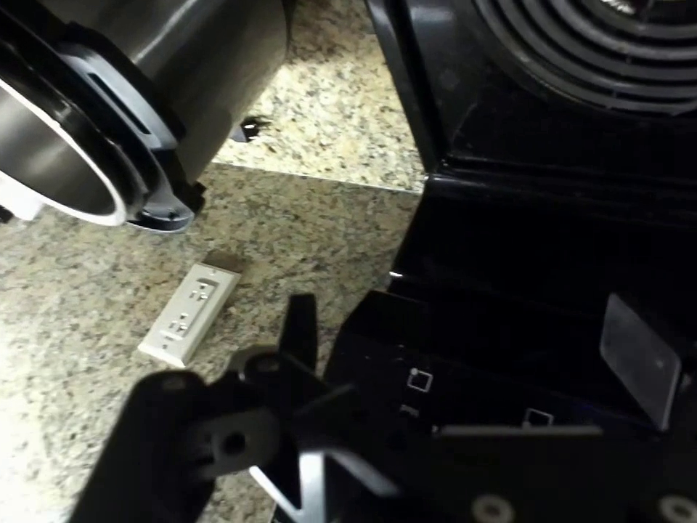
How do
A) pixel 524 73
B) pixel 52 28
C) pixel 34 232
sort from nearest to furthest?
1. pixel 52 28
2. pixel 524 73
3. pixel 34 232

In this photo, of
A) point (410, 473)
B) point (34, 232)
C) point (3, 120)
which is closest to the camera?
point (410, 473)

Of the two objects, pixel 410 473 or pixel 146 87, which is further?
pixel 146 87

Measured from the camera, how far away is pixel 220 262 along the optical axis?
61.9 cm

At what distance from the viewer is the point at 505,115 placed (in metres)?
0.347

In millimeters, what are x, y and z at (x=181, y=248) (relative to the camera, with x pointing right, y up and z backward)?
(-203, 16, -655)

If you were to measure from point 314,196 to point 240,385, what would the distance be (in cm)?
51.7

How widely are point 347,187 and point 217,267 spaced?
176 mm

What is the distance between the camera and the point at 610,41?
0.847 feet

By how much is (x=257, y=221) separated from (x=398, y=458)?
570 millimetres

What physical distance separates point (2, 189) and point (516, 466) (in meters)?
0.782

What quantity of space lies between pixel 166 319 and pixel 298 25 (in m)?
0.339

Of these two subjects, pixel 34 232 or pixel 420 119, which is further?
pixel 34 232

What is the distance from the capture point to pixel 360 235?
56.6cm

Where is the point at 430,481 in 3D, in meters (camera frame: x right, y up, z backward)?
(0.011, -0.031, -0.074)

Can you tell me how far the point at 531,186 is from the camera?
37.5 cm

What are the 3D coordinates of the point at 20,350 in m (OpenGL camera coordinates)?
(-0.398, -0.108, -0.660)

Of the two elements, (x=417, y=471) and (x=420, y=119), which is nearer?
(x=417, y=471)

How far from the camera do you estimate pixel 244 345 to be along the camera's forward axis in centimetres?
54.4

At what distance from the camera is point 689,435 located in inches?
3.33

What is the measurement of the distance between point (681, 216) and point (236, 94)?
12.07 inches

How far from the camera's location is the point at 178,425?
0.098 m

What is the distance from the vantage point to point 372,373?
0.345 m
